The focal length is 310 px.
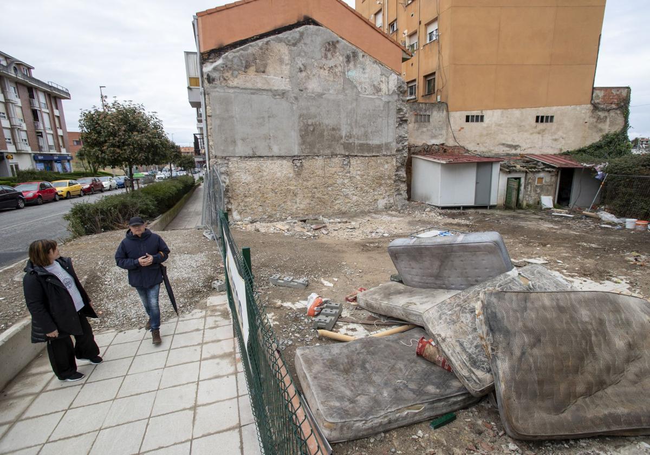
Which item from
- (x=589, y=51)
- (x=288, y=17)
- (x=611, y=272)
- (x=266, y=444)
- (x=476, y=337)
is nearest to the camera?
(x=266, y=444)

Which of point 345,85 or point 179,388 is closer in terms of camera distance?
point 179,388

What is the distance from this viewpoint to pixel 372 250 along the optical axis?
26.7ft

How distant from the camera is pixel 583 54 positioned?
15828 millimetres

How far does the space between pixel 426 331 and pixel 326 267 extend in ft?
10.8

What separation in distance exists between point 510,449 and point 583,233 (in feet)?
32.9

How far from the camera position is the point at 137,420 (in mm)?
2791

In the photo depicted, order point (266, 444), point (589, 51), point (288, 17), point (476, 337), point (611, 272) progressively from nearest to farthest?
point (266, 444), point (476, 337), point (611, 272), point (288, 17), point (589, 51)

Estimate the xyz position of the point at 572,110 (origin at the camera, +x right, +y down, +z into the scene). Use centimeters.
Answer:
(1281, -607, 1619)

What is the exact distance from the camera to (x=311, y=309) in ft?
14.9

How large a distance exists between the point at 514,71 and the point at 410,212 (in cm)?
966

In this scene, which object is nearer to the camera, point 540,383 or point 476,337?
point 540,383

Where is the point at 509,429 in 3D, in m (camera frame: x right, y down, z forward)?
(1.44, 1.57, 2.44)

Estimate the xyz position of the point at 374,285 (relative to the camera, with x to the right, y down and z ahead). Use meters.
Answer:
(0.91, 1.06, 5.75)

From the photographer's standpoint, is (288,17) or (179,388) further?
(288,17)

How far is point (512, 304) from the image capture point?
2.75 metres

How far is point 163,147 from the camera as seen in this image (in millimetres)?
11852

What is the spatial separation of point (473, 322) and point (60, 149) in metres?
56.5

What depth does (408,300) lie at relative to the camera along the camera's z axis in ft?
13.7

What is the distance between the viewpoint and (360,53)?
12.1 meters

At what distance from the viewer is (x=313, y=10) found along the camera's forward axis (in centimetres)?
1112

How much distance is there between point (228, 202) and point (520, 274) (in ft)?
31.2

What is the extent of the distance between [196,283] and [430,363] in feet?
14.1
